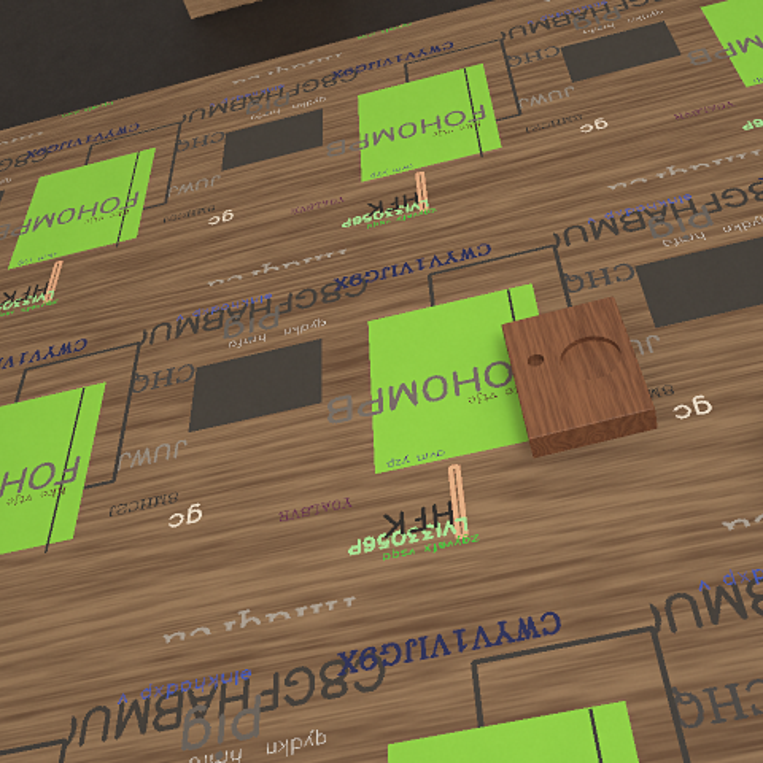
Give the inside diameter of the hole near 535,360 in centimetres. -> 0.9
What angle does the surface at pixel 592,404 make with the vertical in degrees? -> 90
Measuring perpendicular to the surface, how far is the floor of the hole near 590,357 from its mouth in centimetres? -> 0.3
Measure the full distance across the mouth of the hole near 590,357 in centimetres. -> 3.0
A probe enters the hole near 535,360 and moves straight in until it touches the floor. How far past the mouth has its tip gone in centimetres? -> 0.4
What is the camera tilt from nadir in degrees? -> 47
